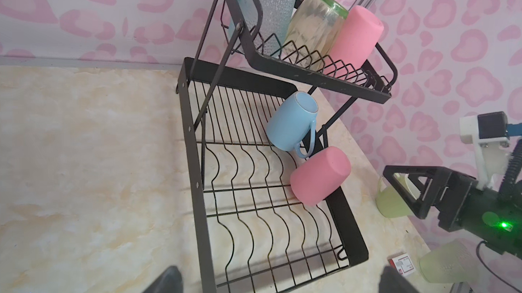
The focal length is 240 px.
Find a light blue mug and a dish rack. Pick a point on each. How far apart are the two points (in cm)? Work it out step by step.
Light blue mug: pixel (293, 120), depth ~ 47.6 cm
Dish rack: pixel (274, 243), depth ~ 40.0 cm
Gap in the image plane ~ 20.3 cm
Depth gap = 47.6 - 40.0 = 7.6 cm
Total distance = sqrt(gap in the image plane**2 + depth gap**2) = sqrt(20.3**2 + 7.6**2) = 21.7 cm
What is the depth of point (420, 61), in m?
0.662
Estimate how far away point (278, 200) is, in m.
0.451
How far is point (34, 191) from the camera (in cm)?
29.4
